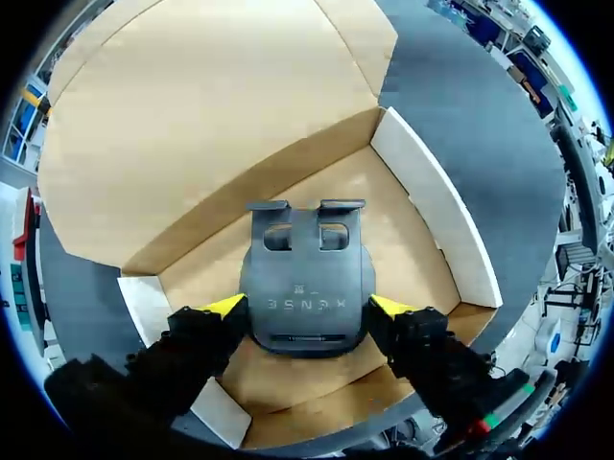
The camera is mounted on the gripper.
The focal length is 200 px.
Which is farther away in this picture, the surface at 293,145 or the surface at 353,146?
Answer:
surface at 353,146
Please identify which of the surface at 187,210 and the surface at 251,57 is nearest the camera.
Answer:
surface at 251,57
Could you tell me how far apart the surface at 232,320 and the surface at 251,57 really are in centimetres? Digits only.
Answer:
12.4
Need depth of the surface at 232,320 from the camera. I need it in centimetres. Digits only.
Answer:
8.2
Kindly provide the distance between the surface at 353,146 and the surface at 187,210. I need it in centimetres. Digits only.
Answer:
10.4
Next: the surface at 238,392 or the surface at 153,142, which is closer to the camera?
Answer:
surface at 153,142
